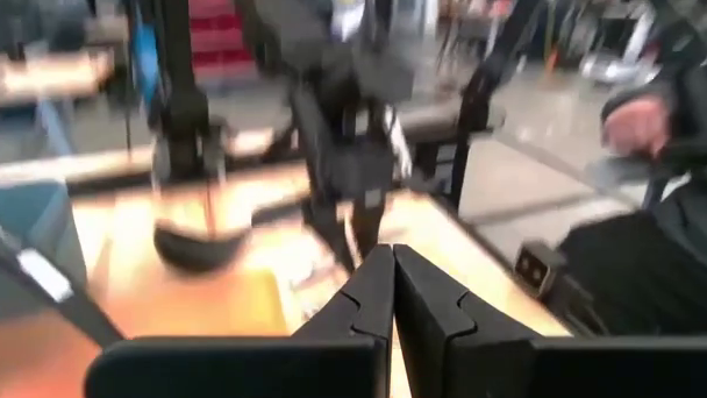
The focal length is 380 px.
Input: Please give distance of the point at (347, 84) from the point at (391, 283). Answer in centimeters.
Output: Around 27.3 cm
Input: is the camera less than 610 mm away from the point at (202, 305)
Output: Yes
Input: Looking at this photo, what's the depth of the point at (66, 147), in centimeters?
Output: Around 201.7 cm
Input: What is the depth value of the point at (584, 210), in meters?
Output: Around 2.204 m
